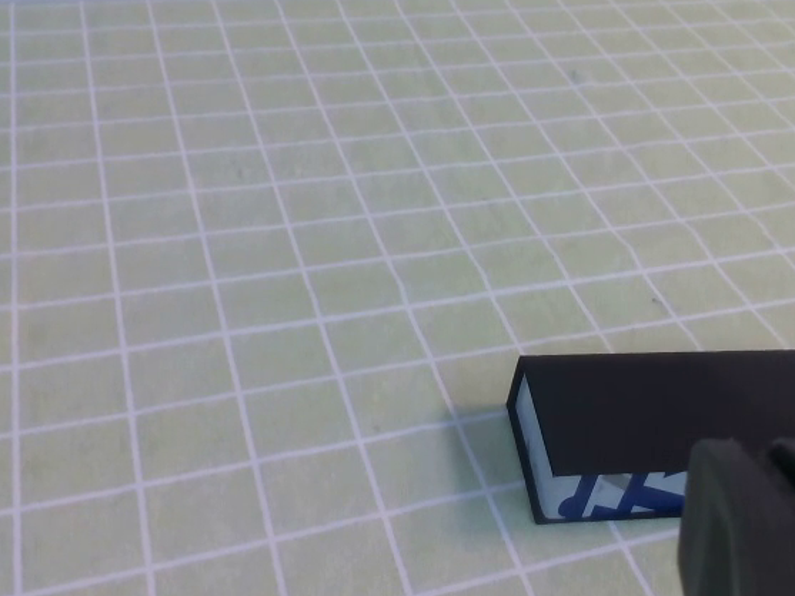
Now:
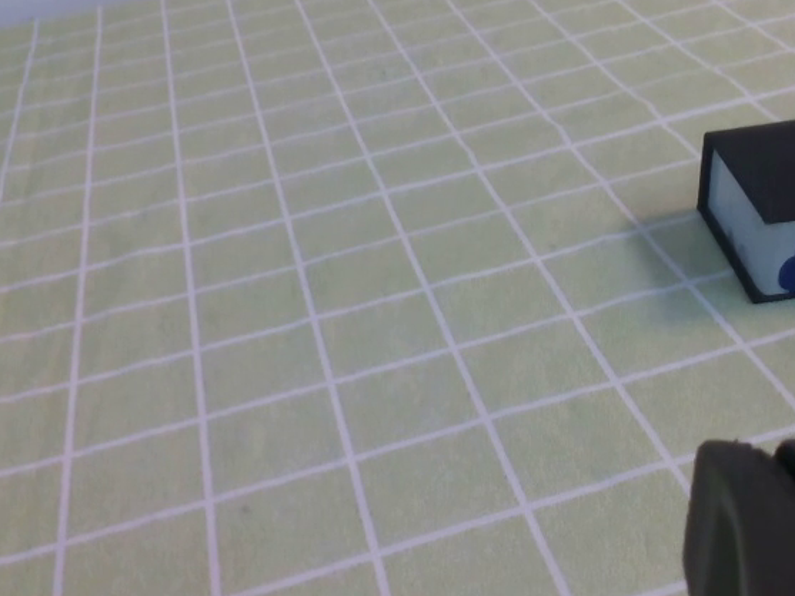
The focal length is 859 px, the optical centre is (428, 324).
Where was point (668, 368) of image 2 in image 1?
[457, 588]
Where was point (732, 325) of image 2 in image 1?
[515, 546]
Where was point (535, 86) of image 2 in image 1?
[385, 224]
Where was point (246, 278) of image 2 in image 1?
[75, 423]
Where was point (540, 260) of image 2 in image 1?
[363, 443]
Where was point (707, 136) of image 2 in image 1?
[521, 358]
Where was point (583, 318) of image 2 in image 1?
[392, 519]
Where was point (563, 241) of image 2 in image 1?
[386, 424]
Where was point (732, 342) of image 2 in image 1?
[513, 566]
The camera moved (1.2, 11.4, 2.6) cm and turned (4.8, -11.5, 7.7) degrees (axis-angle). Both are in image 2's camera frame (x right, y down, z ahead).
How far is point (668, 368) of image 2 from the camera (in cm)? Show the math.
In image 1: (457, 588)
Lens distortion: small
Without the rotation = (457, 588) rotated by (-4.8, 11.5, -7.7) degrees = (679, 660)
Disparity in y = 660 − 368 = 292 px
Pixels from centre = 660 − 324 = 336 px
Depth = (focal length × move down − pixels from centre × move ahead) / disparity = (859 × 11.4 − 336 × 2.6) / 292 = (9792.6 − 873.6) / 292 = 8919 / 292 = 30.5 cm
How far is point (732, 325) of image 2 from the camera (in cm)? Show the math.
In image 1: (515, 546)
Lens distortion: small
Without the rotation = (515, 546) rotated by (-4.8, 11.5, -7.7) degrees = (736, 610)
Disparity in y = 610 − 325 = 285 px
Pixels from centre = 610 − 324 = 286 px
Depth = (focal length × move down − pixels from centre × move ahead) / disparity = (859 × 11.4 − 286 × 2.6) / 285 = (9792.6 − 743.6) / 285 = 9049 / 285 = 31.8 cm
